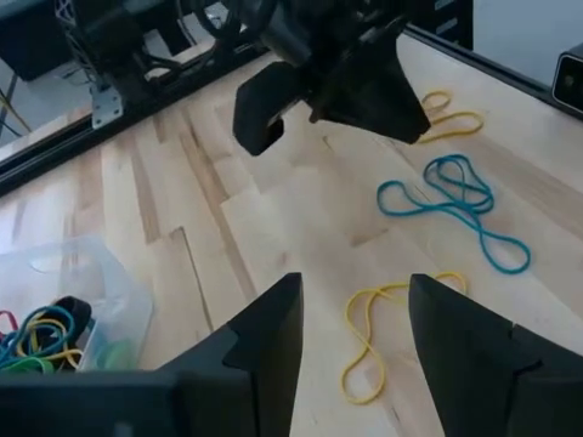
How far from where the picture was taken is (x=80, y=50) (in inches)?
21.35

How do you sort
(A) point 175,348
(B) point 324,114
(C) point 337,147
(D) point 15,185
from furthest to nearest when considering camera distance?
(D) point 15,185 → (C) point 337,147 → (A) point 175,348 → (B) point 324,114

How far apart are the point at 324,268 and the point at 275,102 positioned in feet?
0.47

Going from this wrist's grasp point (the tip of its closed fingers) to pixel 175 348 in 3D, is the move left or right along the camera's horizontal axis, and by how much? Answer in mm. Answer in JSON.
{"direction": "left", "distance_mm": 112}

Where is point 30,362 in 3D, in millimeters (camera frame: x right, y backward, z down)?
(-189, -297, 105)

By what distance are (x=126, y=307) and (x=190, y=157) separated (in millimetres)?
209

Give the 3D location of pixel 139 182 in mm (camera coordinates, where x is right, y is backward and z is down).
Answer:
(-190, -509, -45)

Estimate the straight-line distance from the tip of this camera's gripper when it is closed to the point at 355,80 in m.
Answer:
0.19

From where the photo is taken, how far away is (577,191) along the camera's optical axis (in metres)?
0.28

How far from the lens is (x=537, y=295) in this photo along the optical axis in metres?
0.25

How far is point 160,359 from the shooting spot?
323mm

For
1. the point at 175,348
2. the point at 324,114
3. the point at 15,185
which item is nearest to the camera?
the point at 324,114

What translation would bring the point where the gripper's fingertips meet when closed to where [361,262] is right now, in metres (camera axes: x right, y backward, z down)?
(0.038, -0.205, 0.015)

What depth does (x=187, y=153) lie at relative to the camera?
0.51 metres

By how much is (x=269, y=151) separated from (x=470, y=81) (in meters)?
0.23

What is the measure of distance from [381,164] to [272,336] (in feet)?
1.07

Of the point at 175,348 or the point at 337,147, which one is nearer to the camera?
the point at 175,348

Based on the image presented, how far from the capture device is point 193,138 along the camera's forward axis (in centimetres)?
53.1

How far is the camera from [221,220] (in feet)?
1.33

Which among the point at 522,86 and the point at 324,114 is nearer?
the point at 324,114

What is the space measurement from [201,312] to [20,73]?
4.13m

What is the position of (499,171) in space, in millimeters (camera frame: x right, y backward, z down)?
(177, -321, -40)

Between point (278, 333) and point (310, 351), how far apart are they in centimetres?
22.2

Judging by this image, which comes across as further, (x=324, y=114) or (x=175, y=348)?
(x=175, y=348)

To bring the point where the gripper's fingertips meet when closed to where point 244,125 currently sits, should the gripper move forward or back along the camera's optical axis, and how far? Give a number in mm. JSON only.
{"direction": "forward", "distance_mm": 143}

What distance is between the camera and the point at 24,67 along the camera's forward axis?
11.527 feet

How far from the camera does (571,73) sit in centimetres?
30.8
